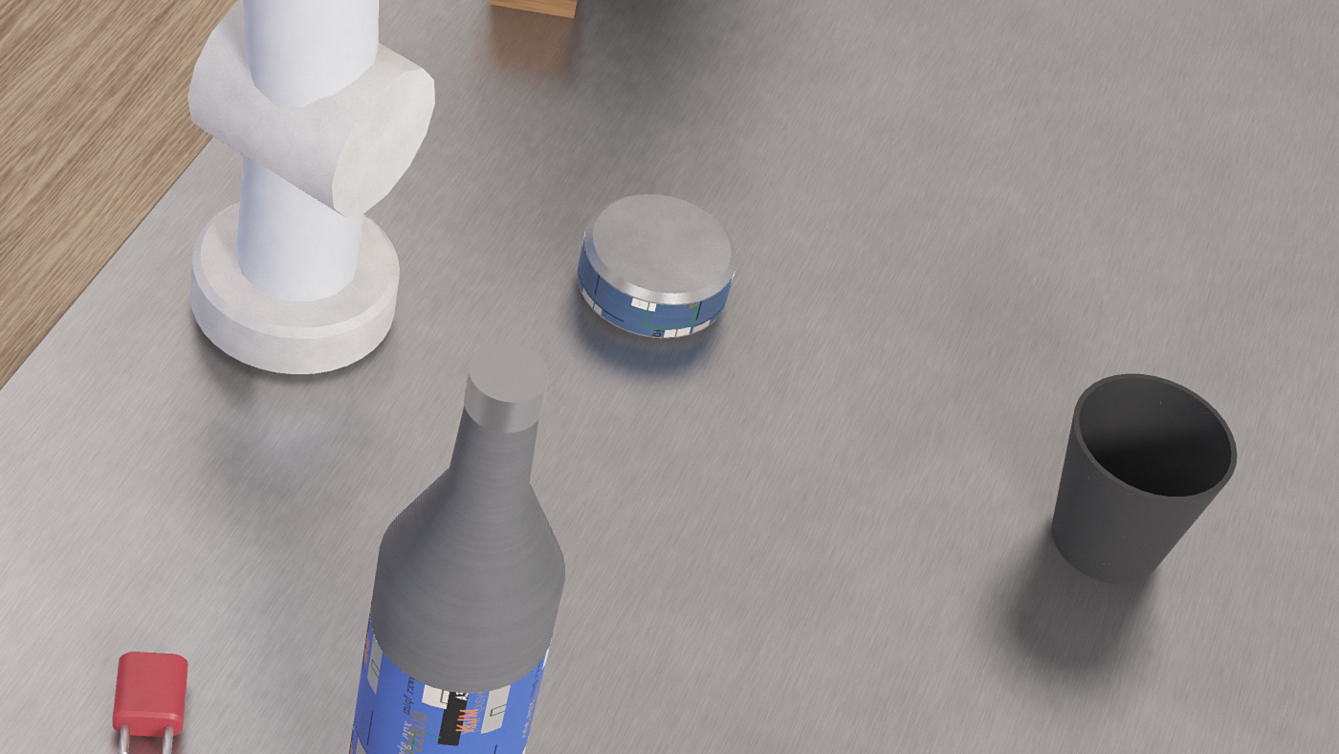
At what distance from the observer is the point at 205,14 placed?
2744 mm

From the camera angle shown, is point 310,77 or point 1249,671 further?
point 1249,671

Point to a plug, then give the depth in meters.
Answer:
(149,697), 1.159 meters

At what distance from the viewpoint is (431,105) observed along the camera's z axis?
1273 mm

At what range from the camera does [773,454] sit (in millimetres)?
1352

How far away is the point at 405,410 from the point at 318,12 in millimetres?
245

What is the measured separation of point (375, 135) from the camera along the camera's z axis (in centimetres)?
123.4

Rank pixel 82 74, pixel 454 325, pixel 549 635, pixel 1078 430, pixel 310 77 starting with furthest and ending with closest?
pixel 82 74 > pixel 454 325 > pixel 1078 430 > pixel 310 77 > pixel 549 635

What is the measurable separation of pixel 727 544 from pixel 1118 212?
1.250ft

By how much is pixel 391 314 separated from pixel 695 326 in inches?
6.58

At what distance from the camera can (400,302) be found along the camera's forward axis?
1379mm

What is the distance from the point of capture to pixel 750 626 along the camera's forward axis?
1271 millimetres

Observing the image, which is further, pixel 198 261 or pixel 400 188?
pixel 400 188

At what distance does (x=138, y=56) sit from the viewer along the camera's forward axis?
268.0cm

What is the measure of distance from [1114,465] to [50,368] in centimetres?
55.9

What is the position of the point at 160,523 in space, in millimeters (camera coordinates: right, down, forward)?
(-250, 72, 1250)

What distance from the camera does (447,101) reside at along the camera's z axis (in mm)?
1496

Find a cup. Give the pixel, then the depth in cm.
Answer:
(1147,455), 134.8 cm

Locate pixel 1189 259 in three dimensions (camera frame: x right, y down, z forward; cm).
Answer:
(30.9, -7.0, 151.7)
